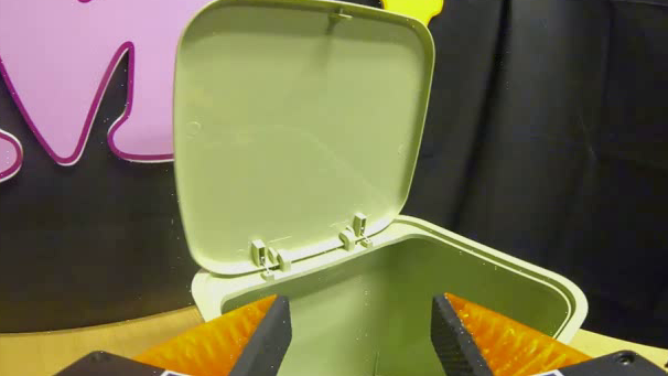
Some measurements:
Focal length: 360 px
* **the surface at (645, 67) → the surface at (323, 52) length:** 0.75 m
* **estimated 3D distance, the surface at (94, 279) to the surface at (288, 218):** 0.30 m
* **spatial distance the surface at (572, 96) to the surface at (288, 35):** 0.72 m
